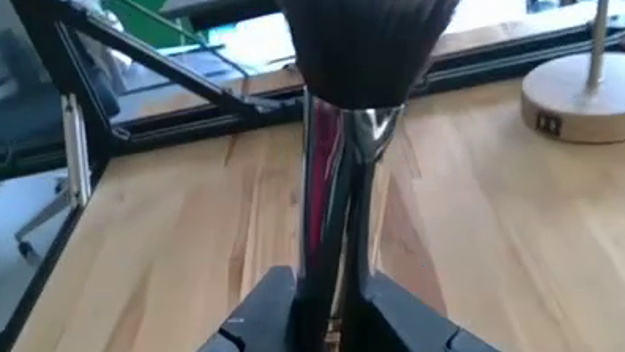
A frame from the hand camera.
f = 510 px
1. Need to know the nearer one: pixel <95, 147> or the fluffy makeup brush at pixel <362, 8>.
The fluffy makeup brush at pixel <362, 8>.
2. Depth to pixel <86, 248>, please.
0.571 m.
3. I want to know how far pixel <343, 5> is from pixel <86, 248>.
0.580 m.
4. Which is the more distant of pixel <343, 5> and pixel <74, 40>?
Pixel <74, 40>.
5. Camera distance of pixel <237, 158>?
0.663 m.
6. What depth does the camera see pixel <592, 308> at?
0.386 m.
